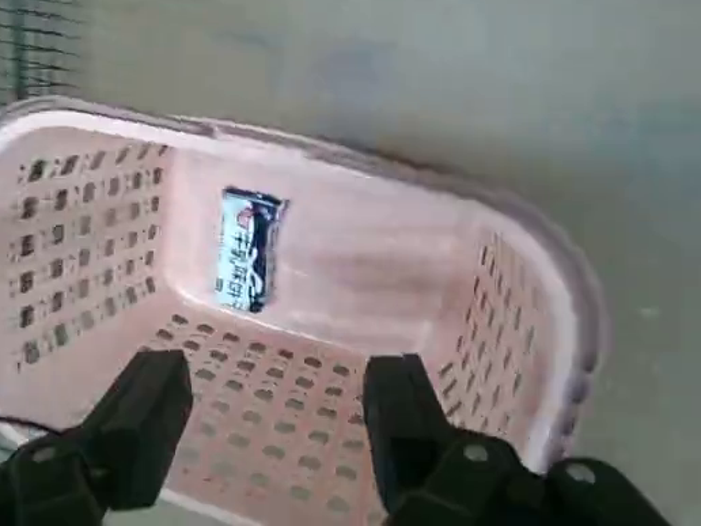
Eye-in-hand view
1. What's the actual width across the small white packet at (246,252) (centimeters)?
About 4.0 centimeters
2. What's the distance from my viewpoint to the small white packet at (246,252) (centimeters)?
About 38.4 centimeters
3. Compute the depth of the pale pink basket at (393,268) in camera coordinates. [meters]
About 0.385 meters
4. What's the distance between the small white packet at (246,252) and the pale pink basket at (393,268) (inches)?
About 4.2 inches
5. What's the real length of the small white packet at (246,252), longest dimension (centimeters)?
About 9.0 centimeters
